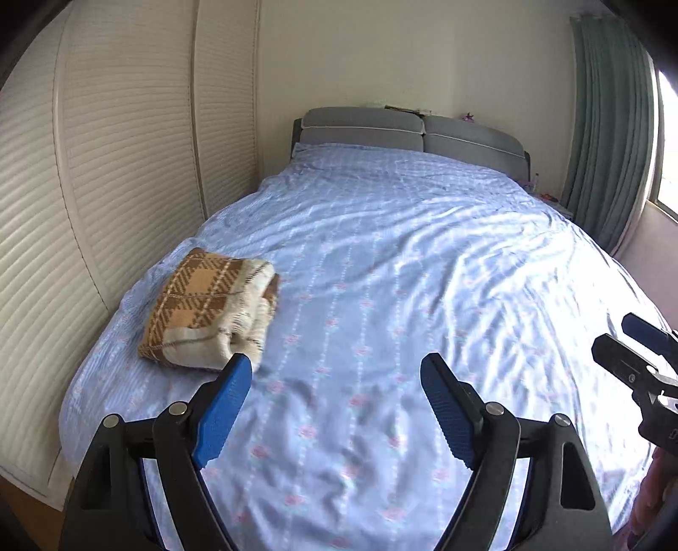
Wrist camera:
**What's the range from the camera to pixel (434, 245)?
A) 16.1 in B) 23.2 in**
B

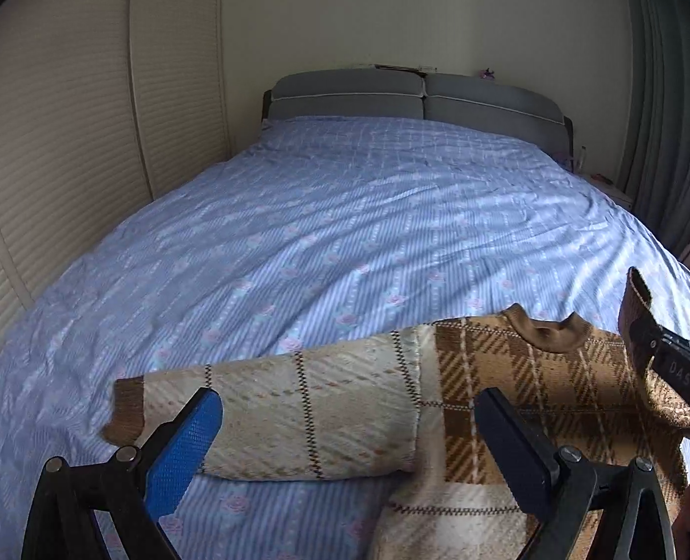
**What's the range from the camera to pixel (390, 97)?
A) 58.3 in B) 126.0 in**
A

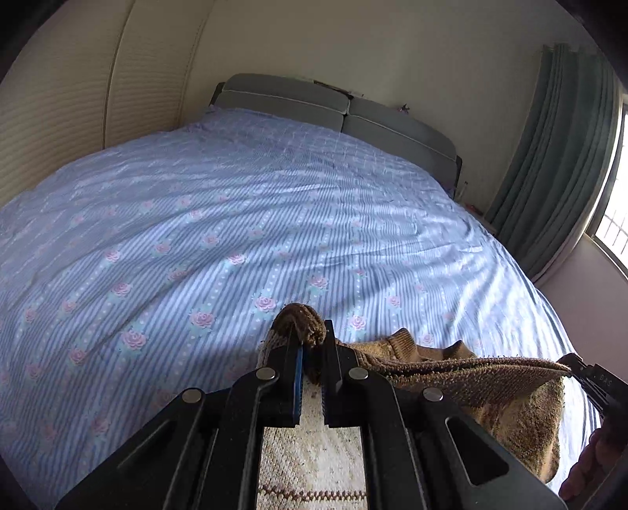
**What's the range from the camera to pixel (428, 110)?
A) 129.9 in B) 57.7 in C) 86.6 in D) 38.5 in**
B

